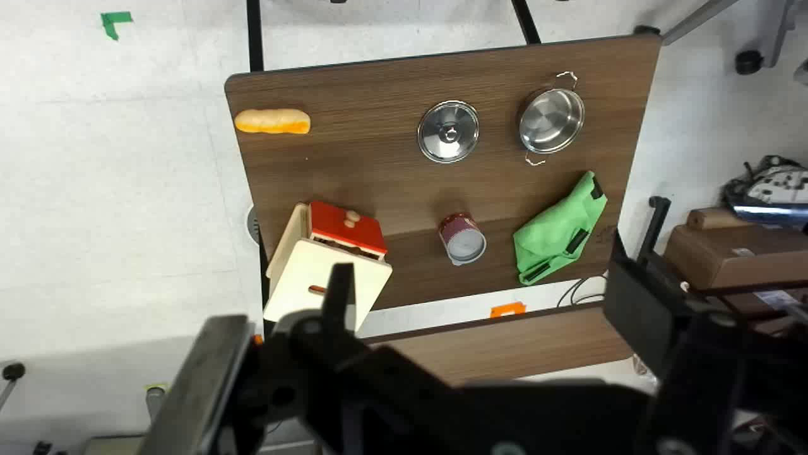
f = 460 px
Okay, and how long is the creased green cloth seen at (557, 226)? I need it in centimetres. No need to be exact. Digits only. 20
To pick up the tin can seen at (460, 232), how wide is it across? I need it in centimetres. No need to be exact. Digits only. 7
Would you say the shiny two-handled pot seen at (549, 121) is wider than 7cm? Yes.
How far from the wood-grain table seen at (379, 174) is the shiny two-handled pot seen at (549, 121)? I need it in centimetres. No need to be exact. Digits only. 28
Is the creased green cloth seen at (557, 226) or is the round metal lid seen at (449, 129) the farther one from the camera? creased green cloth
